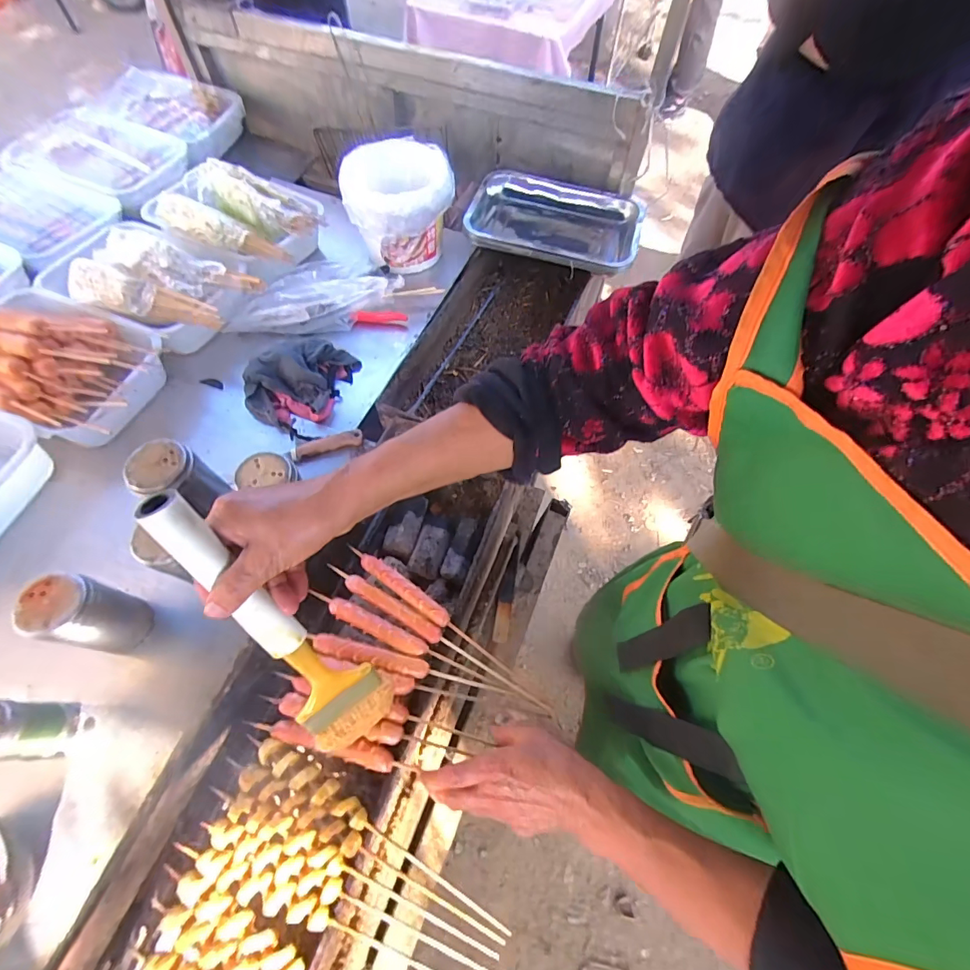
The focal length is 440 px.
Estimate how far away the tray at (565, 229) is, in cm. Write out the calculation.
Endpoints: (470, 203), (639, 242)
True size ≈ 31.7 cm
Size in pixels = √((639 − 470)² + (242 − 203)²) = 173 px
Depth = focal length × true size ÷ size in pixels = 440 × 31.7 ÷ 173 = 80.6 cm
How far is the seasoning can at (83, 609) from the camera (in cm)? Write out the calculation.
Endpoints: (17, 599), (154, 625)
True size ≈ 14.5 cm
Size in pixels = √((154 − 17)² + (625 − 599)²) = 139 px
Depth = focal length × true size ÷ size in pixels = 440 × 14.5 ÷ 139 = 45.9 cm
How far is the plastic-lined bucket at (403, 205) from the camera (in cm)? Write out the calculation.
Endpoints: (398, 137), (398, 274)
True size ≈ 23.8 cm
Size in pixels = 274 − 137 = 137 px
Depth = focal length × true size ÷ size in pixels = 440 × 23.8 ÷ 137 = 76.4 cm
